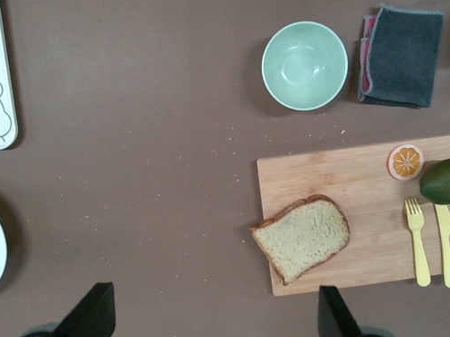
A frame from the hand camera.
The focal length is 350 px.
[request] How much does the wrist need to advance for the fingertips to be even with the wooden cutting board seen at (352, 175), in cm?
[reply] 38.8
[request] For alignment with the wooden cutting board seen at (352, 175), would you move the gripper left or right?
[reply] right
